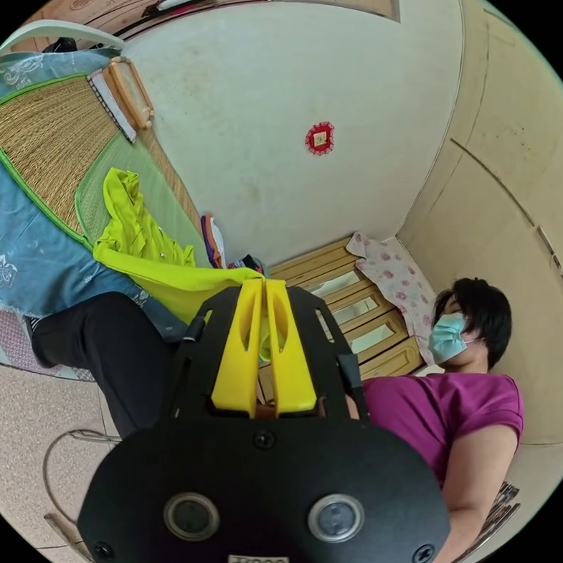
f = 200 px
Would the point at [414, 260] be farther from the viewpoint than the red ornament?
yes
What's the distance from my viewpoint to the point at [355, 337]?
2.7 m
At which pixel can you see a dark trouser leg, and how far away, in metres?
[111, 353], 0.4 m
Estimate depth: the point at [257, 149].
1.6 m
